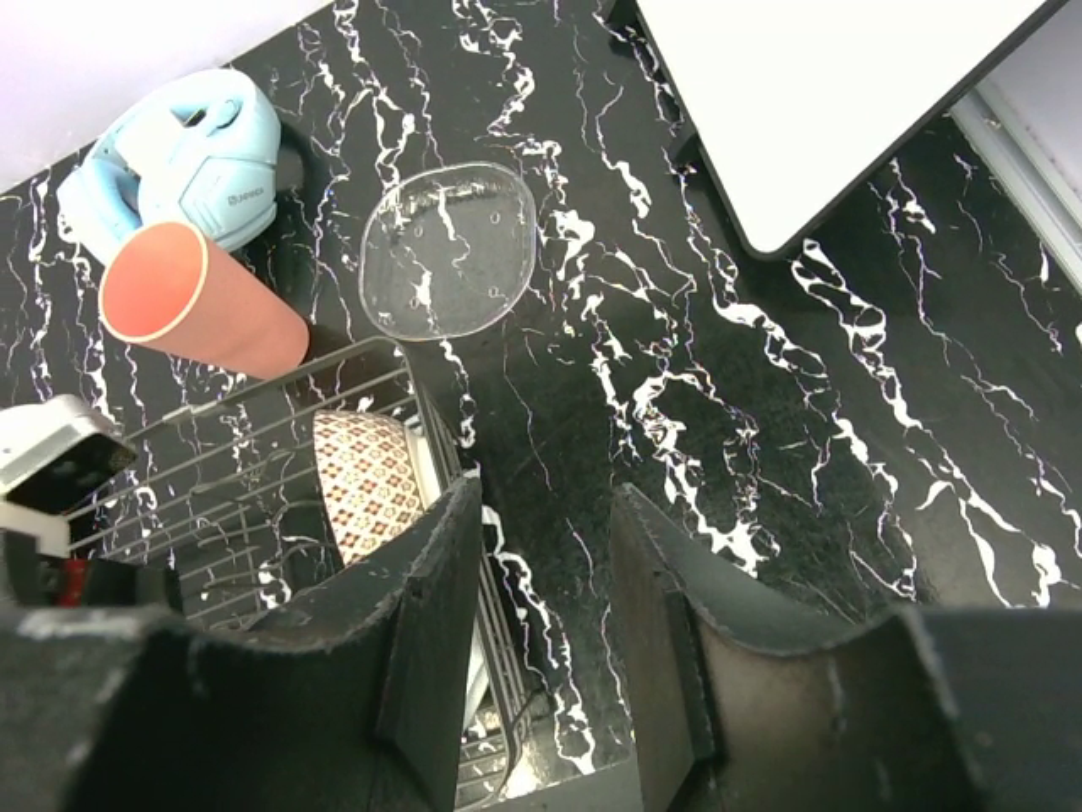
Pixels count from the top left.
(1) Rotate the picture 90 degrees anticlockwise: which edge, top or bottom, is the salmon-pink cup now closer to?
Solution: bottom
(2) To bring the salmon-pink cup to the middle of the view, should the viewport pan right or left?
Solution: left
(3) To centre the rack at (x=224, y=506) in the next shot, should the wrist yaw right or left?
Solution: left
